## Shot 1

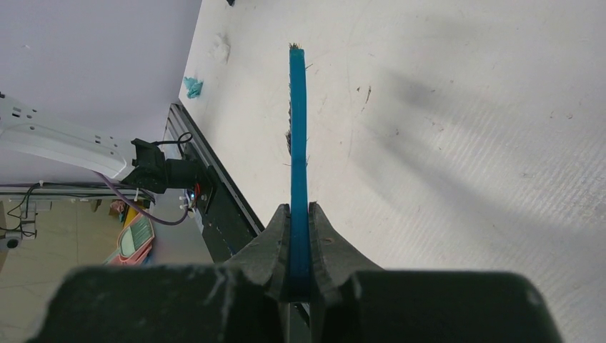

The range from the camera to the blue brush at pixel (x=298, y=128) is 122mm.
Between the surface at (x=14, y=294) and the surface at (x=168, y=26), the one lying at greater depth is the surface at (x=14, y=294).
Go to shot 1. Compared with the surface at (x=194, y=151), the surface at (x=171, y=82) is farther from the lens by 144mm.
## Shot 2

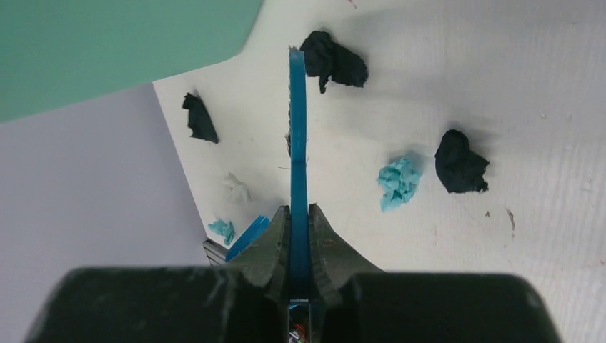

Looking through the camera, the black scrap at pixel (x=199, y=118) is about 491mm away.
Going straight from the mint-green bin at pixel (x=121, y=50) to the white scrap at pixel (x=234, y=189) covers 314mm.
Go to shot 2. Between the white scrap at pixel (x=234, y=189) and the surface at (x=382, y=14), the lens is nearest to the surface at (x=382, y=14).
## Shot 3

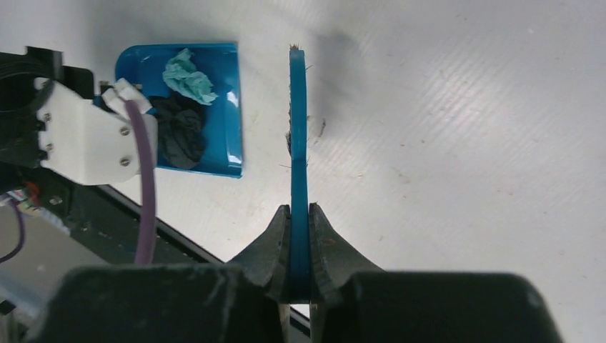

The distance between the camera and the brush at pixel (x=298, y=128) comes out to 123mm.
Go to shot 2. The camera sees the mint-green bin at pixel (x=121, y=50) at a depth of 226mm.
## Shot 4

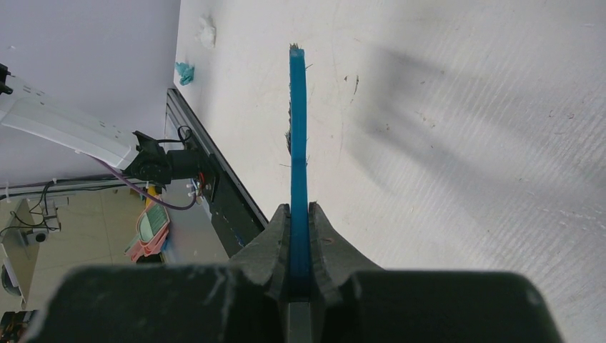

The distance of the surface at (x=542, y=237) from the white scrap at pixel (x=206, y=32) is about 575mm.
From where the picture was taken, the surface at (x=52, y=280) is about 2483mm away.
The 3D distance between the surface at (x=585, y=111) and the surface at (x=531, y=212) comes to 63mm.
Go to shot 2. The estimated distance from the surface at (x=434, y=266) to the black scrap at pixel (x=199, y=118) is 393mm.
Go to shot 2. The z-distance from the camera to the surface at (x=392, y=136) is 279mm.
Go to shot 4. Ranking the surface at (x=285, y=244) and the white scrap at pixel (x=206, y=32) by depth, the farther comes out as the white scrap at pixel (x=206, y=32).
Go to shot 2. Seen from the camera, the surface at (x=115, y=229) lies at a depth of 631mm.
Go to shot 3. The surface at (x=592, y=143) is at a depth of 216mm.
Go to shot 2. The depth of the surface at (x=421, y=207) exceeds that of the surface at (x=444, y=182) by 41mm.
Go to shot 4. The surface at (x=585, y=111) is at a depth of 163mm.
